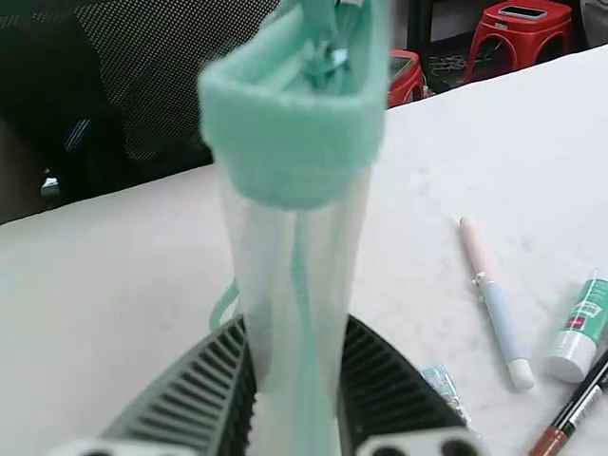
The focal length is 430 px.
1. Need depth of the spot at pixel (527, 198) from the camera. Tell me briefly.
Somewhere near 33.1 cm.
2. Depth reading at the spot at pixel (130, 50)? Tell me briefly.
I'd estimate 49.1 cm.
3. Depth of the green label @ (578, 329) from the viewer? Tell me briefly.
It's roughly 23.3 cm from the lens.
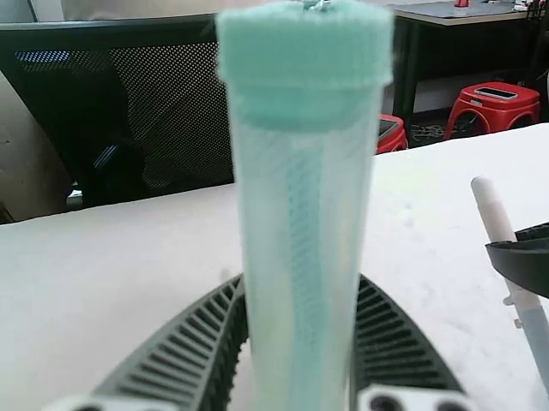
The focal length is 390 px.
4. Need depth of the pouch @ (304, 197) from the camera. Tell me briefly.
Somewhere near 8.4 cm.
5. Depth reading at the spot at pixel (186, 353)? Tell me briefly.
I'd estimate 9.4 cm.
6. Depth of the spot at pixel (277, 143) from the viewer? Tell me briefly.
It's roughly 7.9 cm from the lens.
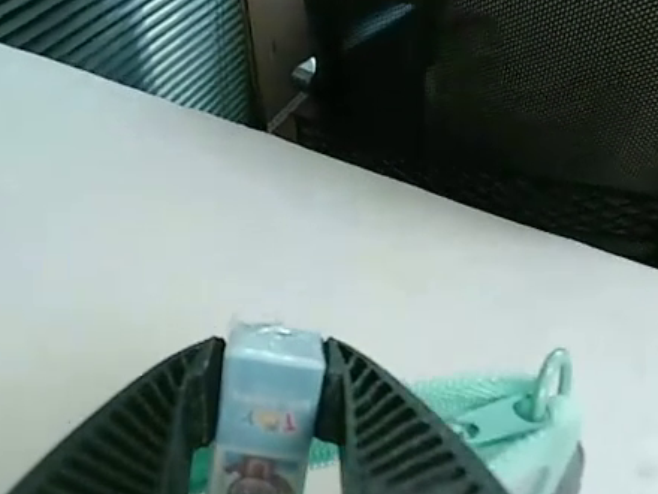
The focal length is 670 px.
7. Need depth of the spot at pixel (349, 220) from the camera. Tell me briefly.
Somewhere near 48.8 cm.
8. Depth reading at the small light-blue stationery box @ (265, 451)? Tell me briefly.
I'd estimate 13.2 cm.
9. Depth of the spot at pixel (121, 107) from the viewer? Tell me briefly.
It's roughly 56.6 cm from the lens.
